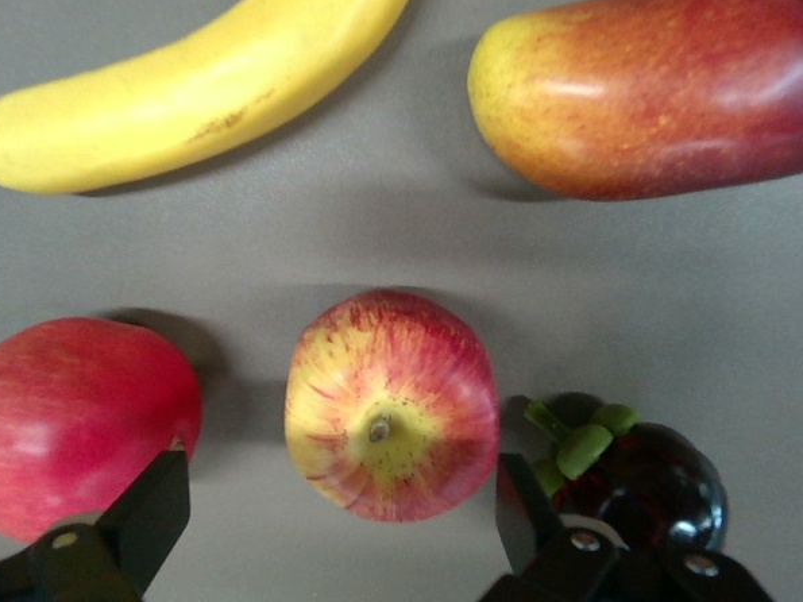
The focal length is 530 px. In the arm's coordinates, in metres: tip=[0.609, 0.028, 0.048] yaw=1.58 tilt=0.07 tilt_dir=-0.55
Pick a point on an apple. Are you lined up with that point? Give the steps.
Apple: pixel (390, 405)
Where the gripper would land: (342, 481)
Error right in the image ≈ 0.016 m
Error up in the image ≈ 0.028 m
Image right, in the arm's axes = (cos(yaw), sin(yaw)) = (cos(1.58), sin(1.58)) = (-0.009, 1.000)
Image up, in the arm's axes = (-sin(yaw), cos(yaw)) = (-1.000, -0.009)
Move = error right × image right + error up × image up = 0.016 × (-0.009, 1.000) + 0.028 × (-1.000, -0.009) = (-0.028, 0.016) m
New position = tip + move = (0.609, 0.028) + (-0.028, 0.016) = (0.581, 0.044) m
Length of the move = √((-0.028)² + 0.016²) = 0.032 m
Lined up (within 0.02 m)? 0.032 ≥ 0.02, so no
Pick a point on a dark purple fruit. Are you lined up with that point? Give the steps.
Dark purple fruit: pixel (640, 482)
Where the gripper would land: (342, 481)
Error right in the image ≈ 0.097 m
Error up in the image ≈ -0.006 m
Image right, in the arm's axes = (cos(yaw), sin(yaw)) = (cos(1.58), sin(1.58)) = (-0.009, 1.000)
Image up, in the arm's axes = (-sin(yaw), cos(yaw)) = (-1.000, -0.009)
Move = error right × image right + error up × image up = 0.097 × (-0.009, 1.000) + (-0.006) × (-1.000, -0.009) = (0.005, 0.097) m
New position = tip + move = (0.609, 0.028) + (0.005, 0.097) = (0.614, 0.125) m
Length of the move = √(0.005² + 0.097²) = 0.097 m
Lined up (within 0.02 m)? 0.097 ≥ 0.02, so no
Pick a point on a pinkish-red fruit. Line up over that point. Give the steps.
Pinkish-red fruit: pixel (65, 420)
Where the gripper would land: (342, 481)
Error right in the image ≈ -0.078 m
Error up in the image ≈ 0.027 m
Image right, in the arm's axes = (cos(yaw), sin(yaw)) = (cos(1.58), sin(1.58)) = (-0.009, 1.000)
Image up, in the arm's axes = (-sin(yaw), cos(yaw)) = (-1.000, -0.009)
Move = error right × image right + error up × image up = -0.078 × (-0.009, 1.000) + 0.027 × (-1.000, -0.009) = (-0.026, -0.078) m
New position = tip + move = (0.609, 0.028) + (-0.026, -0.078) = (0.583, -0.050) m
Length of the move = √((-0.026)² + (-0.078)²) = 0.082 m
Already lined up (within 0.02 m)? 0.082 ≥ 0.02, so no
